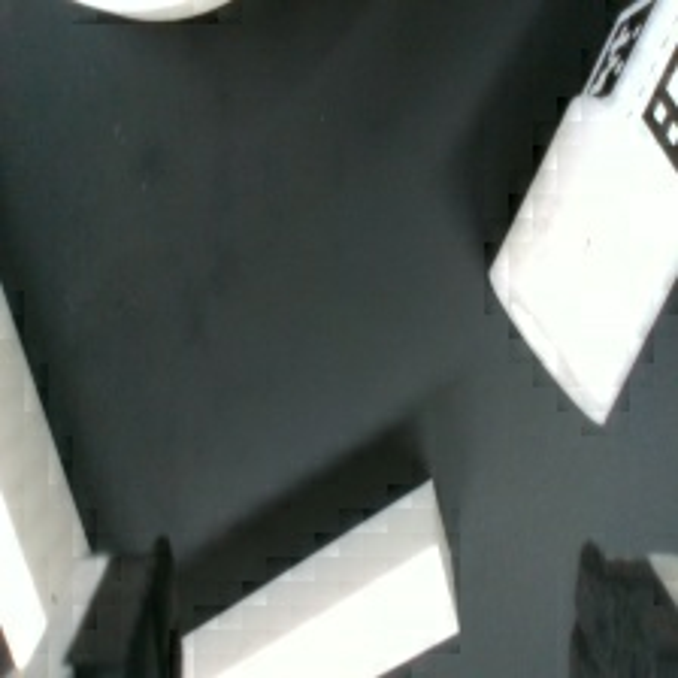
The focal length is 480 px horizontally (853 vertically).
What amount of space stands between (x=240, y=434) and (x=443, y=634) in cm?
9.0

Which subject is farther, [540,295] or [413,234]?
[413,234]

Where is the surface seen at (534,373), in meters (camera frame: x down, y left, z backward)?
(0.009, -0.072, -0.182)

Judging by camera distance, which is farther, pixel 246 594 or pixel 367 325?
pixel 246 594

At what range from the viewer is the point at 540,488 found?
189 millimetres

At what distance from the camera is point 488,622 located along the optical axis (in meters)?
0.200

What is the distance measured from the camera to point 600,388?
0.450 feet

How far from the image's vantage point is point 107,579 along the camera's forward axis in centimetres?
7.5

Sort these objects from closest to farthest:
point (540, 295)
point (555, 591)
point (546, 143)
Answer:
point (540, 295) < point (546, 143) < point (555, 591)

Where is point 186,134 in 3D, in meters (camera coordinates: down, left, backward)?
(-0.042, 0.059, -0.181)

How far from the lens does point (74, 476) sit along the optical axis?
0.210 metres

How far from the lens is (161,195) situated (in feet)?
0.609

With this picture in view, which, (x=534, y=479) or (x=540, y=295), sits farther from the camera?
(x=534, y=479)

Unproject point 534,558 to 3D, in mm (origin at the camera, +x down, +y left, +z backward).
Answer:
(51, -77, -193)

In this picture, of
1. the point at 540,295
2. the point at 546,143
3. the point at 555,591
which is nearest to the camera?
the point at 540,295

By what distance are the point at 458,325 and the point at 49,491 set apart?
0.174 metres

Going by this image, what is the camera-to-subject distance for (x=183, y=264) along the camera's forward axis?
7.44 inches

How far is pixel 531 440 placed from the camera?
18.6 centimetres

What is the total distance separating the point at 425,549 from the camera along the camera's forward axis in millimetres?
169

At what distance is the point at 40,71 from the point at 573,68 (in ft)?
0.636

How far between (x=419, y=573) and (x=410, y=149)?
86mm

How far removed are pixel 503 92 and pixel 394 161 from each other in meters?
0.040

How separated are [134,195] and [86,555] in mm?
96
